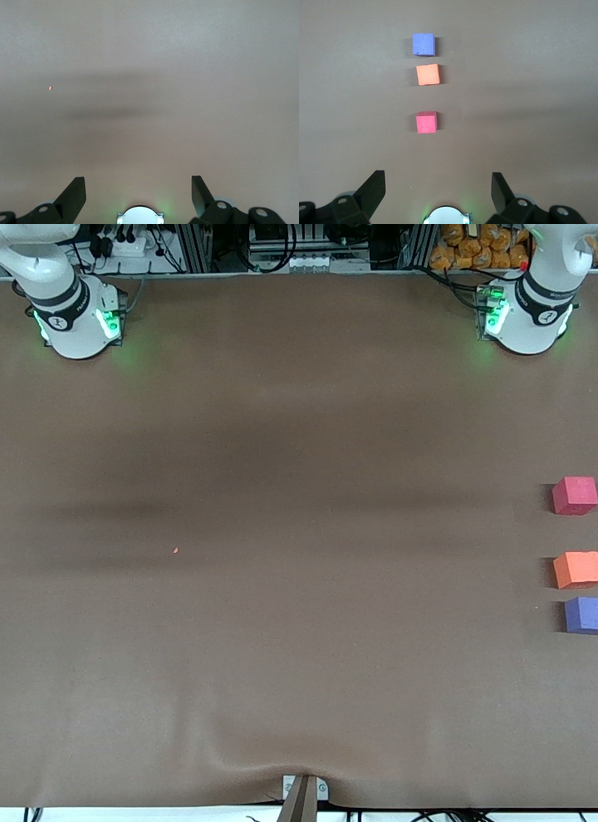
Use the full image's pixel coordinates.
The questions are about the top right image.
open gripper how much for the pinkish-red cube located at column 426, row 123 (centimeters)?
6.7 centimeters.
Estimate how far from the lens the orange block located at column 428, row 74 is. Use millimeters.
551 millimeters.
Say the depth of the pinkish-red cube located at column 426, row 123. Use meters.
0.590 meters.
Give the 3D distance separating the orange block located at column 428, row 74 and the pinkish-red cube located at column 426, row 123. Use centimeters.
15.7 centimeters.
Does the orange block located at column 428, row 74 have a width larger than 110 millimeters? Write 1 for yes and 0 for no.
0
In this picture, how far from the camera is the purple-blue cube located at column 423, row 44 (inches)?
20.9 inches.
